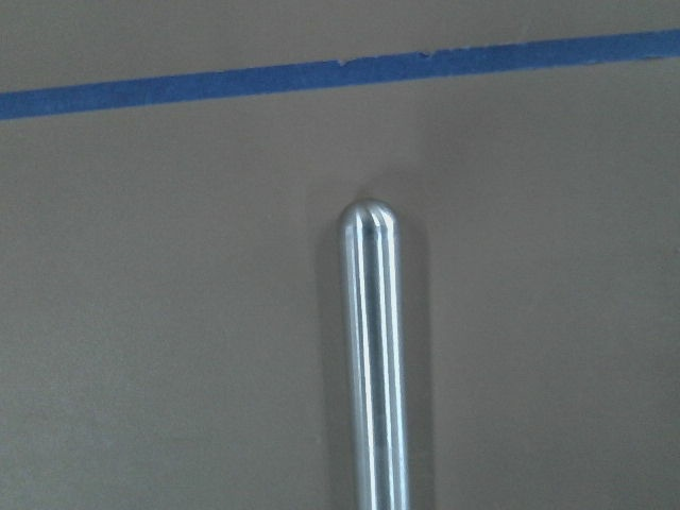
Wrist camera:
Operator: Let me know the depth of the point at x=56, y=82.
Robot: The camera is 0.185 metres from the point at x=56, y=82.
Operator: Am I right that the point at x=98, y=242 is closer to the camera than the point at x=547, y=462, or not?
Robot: yes
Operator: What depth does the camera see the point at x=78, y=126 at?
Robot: I'd say 0.190 metres.
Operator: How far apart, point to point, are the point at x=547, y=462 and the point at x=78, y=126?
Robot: Around 0.252 metres, point to point.
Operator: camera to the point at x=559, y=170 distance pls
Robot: Roughly 0.198 metres.
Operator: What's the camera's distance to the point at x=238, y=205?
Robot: I'd say 0.199 metres.
